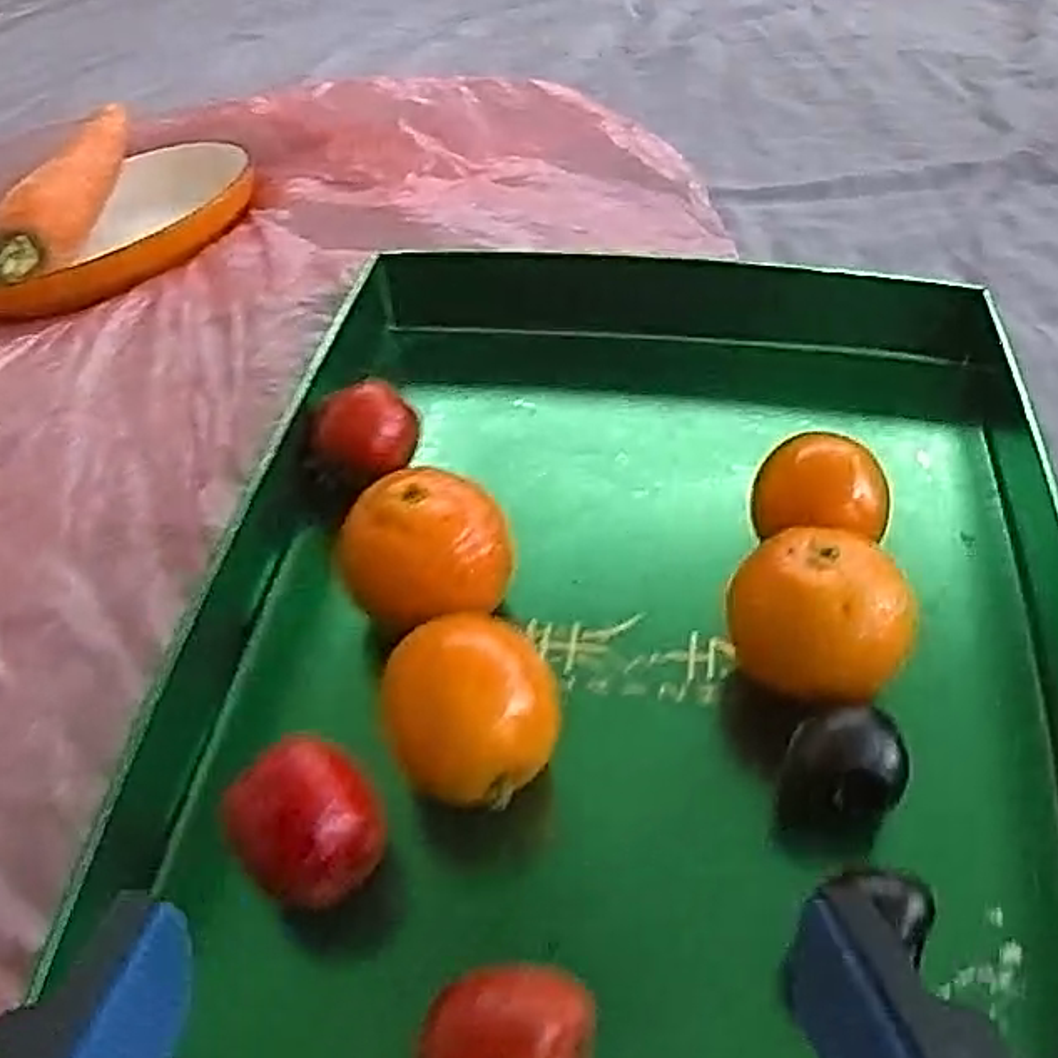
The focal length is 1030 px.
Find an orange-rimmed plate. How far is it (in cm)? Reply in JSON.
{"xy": [154, 194], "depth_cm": 51.2}
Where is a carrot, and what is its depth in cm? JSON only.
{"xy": [42, 224], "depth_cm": 44.2}
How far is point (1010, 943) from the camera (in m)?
0.198
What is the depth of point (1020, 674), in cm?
24.4
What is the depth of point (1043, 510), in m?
0.250
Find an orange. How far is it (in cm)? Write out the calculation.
Location: (470, 692)
Endpoints: (468, 614), (468, 806)
Apparent size = 806 - 614 = 192 px
Real size ≈ 4.2 cm
Depth = focal length * real size / apparent size = 1030 * 4.2 / 192 = 22.5 cm
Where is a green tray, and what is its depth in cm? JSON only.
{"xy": [619, 398], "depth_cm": 33.1}
